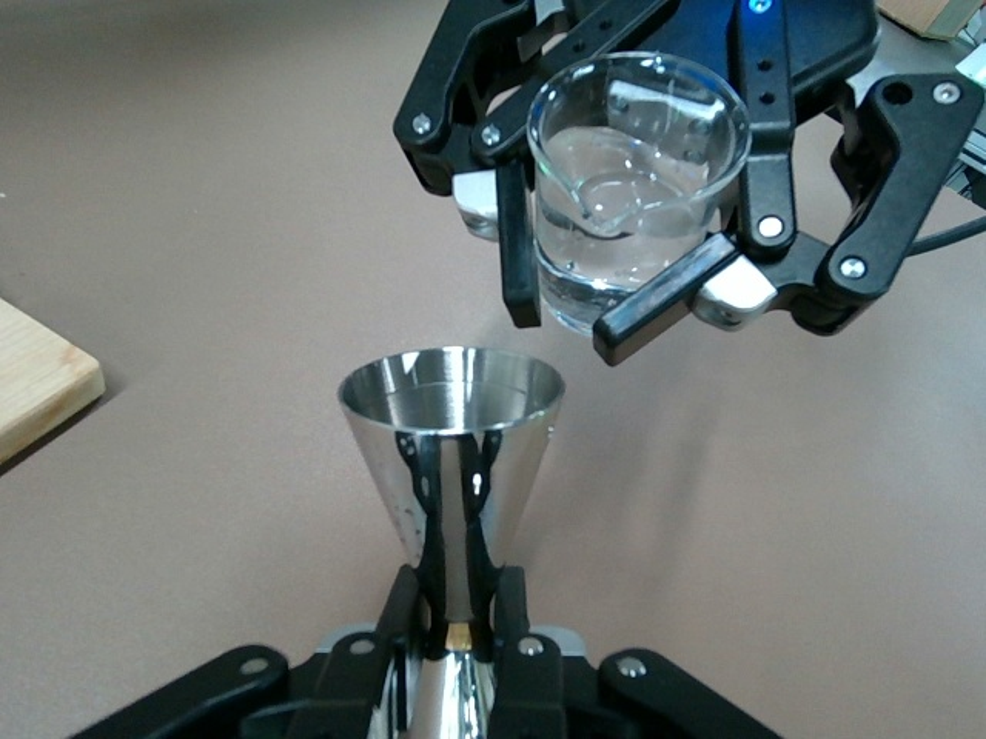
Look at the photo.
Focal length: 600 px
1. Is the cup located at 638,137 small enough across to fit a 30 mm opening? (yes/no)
No.
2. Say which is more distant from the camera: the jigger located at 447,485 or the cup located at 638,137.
The cup is farther.
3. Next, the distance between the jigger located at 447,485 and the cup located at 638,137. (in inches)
It's about 4.2 in.
